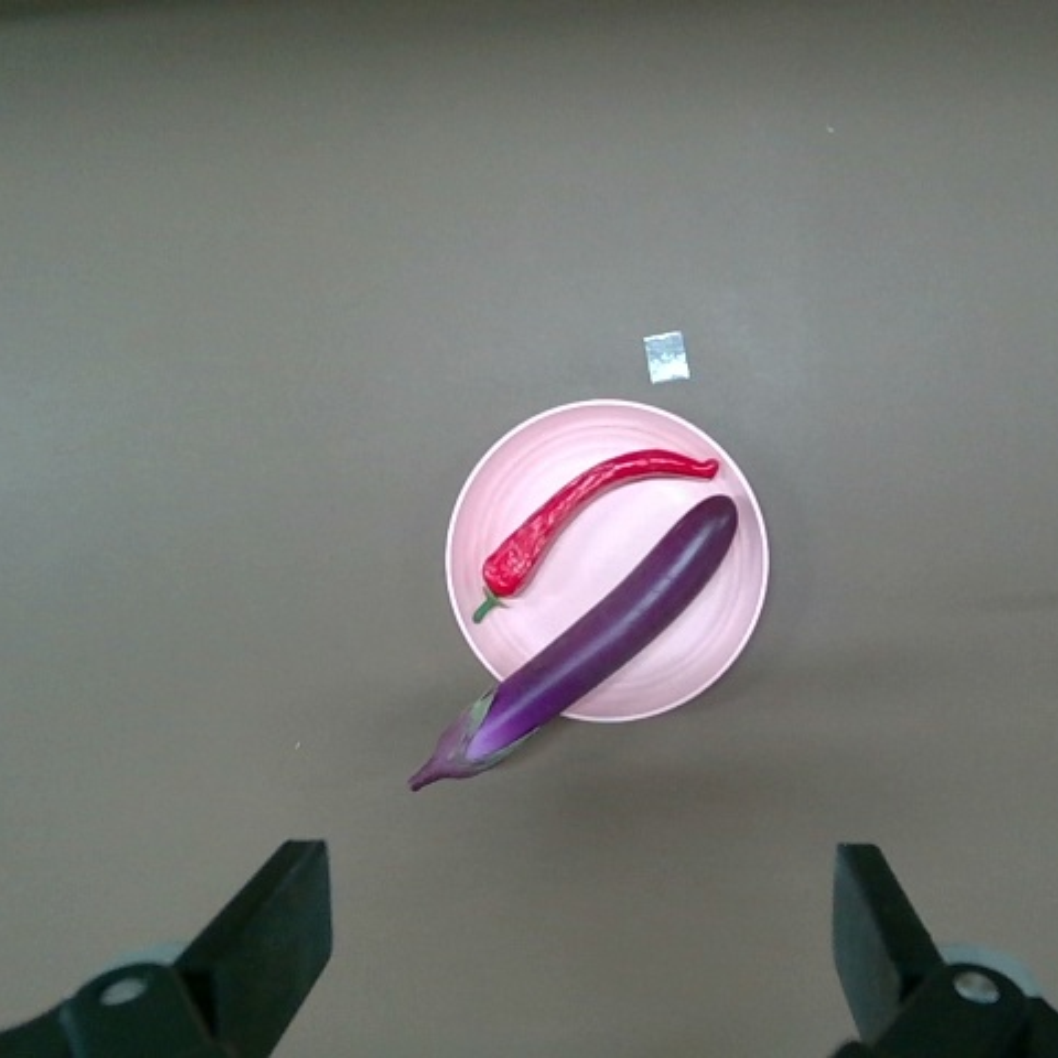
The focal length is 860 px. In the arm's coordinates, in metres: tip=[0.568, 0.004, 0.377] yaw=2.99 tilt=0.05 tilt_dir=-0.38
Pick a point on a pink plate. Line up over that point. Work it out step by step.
Pink plate: at (560, 441)
Where the gripper would land: (650, 603)
Gap right in the image: about -0.055 m
Gap up in the image: about 0.095 m
Image right, in the arm's axes = (cos(yaw), sin(yaw)) = (cos(2.99), sin(2.99)) = (-0.989, 0.151)
Image up, in the arm's axes = (-sin(yaw), cos(yaw)) = (-0.151, -0.989)
Move = gap right * image right + gap up * image up = -0.055 * (-0.989, 0.151) + 0.095 * (-0.151, -0.989) = (0.040, -0.102) m
New position = tip + move = (0.568, 0.004) + (0.040, -0.102) = (0.608, -0.098) m
Distance to move = sqrt(0.040^2 + (-0.102)^2) = 0.110 m
Lined up to begin with (within 0.02 m)? 0.110 >= 0.02, so no
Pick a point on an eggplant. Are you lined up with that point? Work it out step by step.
Eggplant: at (684, 560)
Where the gripper would land: (650, 603)
Gap right in the image: about 0.020 m
Gap up in the image: about 0.023 m
Image right, in the arm's axes = (cos(yaw), sin(yaw)) = (cos(2.99), sin(2.99)) = (-0.989, 0.151)
Image up, in the arm's axes = (-sin(yaw), cos(yaw)) = (-0.151, -0.989)
Move = gap right * image right + gap up * image up = 0.020 * (-0.989, 0.151) + 0.023 * (-0.151, -0.989) = (-0.023, -0.020) m
New position = tip + move = (0.568, 0.004) + (-0.023, -0.020) = (0.545, -0.016) m
Distance to move = sqrt((-0.023)^2 + (-0.020)^2) = 0.030 m
Lined up (within 0.02 m)? 0.030 >= 0.02, so no
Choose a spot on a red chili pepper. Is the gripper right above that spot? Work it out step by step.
Red chili pepper: at (516, 556)
Where the gripper would land: (650, 603)
Gap right in the image: about -0.082 m
Gap up in the image: about 0.025 m
Image right, in the arm's axes = (cos(yaw), sin(yaw)) = (cos(2.99), sin(2.99)) = (-0.989, 0.151)
Image up, in the arm's axes = (-sin(yaw), cos(yaw)) = (-0.151, -0.989)
Move = gap right * image right + gap up * image up = -0.082 * (-0.989, 0.151) + 0.025 * (-0.151, -0.989) = (0.077, -0.037) m
New position = tip + move = (0.568, 0.004) + (0.077, -0.037) = (0.645, -0.033) m
Distance to move = sqrt(0.077^2 + (-0.037)^2) = 0.085 m
Lined up (within 0.02 m)? 0.085 >= 0.02, so no
